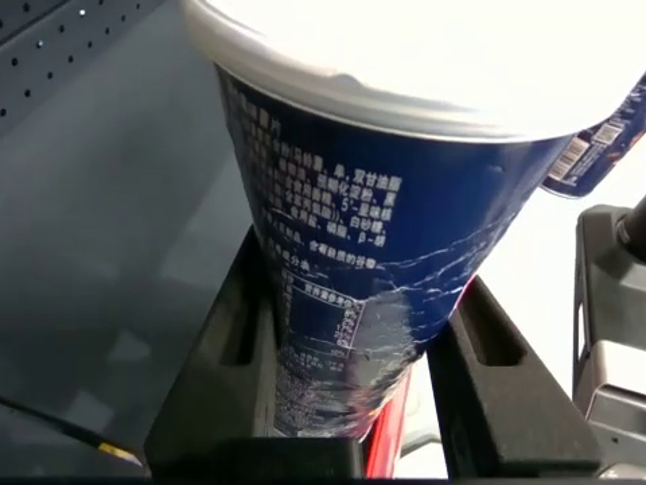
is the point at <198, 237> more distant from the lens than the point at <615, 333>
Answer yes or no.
no
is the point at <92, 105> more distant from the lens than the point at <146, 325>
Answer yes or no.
yes
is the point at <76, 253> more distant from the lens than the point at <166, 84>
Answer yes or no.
no
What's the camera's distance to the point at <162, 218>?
285 millimetres
